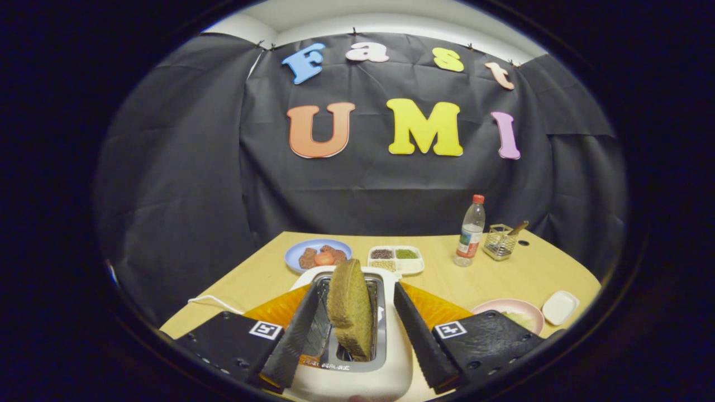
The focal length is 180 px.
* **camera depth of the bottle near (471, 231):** 414 mm.
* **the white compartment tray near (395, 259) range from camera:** 490 mm.
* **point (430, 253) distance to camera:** 538 mm.
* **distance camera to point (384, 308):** 134 mm.
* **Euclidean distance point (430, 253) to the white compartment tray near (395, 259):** 136 mm.
